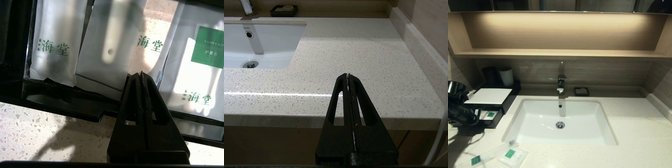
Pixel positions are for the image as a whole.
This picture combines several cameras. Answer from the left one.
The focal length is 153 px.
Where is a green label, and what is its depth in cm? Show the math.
Pixel: (212, 47)
Opposite edges: (208, 65), (217, 29)
Span in pixels = √((217 − 208)² + (65 − 29)²) = 37 px
Actual span ≈ 2.8 cm
Distance = focal length × actual span ÷ span in pixels = 153 × 2.8 ÷ 37 = 11.6 cm
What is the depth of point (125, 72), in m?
0.123
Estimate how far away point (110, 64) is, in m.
0.120
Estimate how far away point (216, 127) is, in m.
0.125
